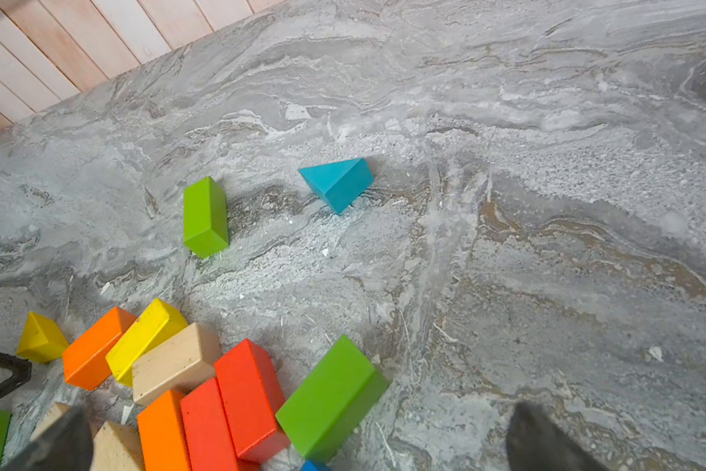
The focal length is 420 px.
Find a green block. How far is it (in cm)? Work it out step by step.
Pixel: (321, 414)
Endpoints: (294, 446), (368, 360)
Apparent size = sqrt((368 - 294)**2 + (446 - 360)**2) = 113 px
Actual size ~ 6.1 cm
Depth = focal length * actual size / apparent size = 420 * 6.1 / 113 = 22.7 cm
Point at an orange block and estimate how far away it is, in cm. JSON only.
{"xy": [160, 422], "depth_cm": 28.2}
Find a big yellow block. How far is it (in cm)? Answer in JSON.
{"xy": [160, 322], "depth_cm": 33.3}
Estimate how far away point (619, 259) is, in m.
0.240
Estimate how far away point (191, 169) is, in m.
0.473
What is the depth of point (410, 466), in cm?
23.2
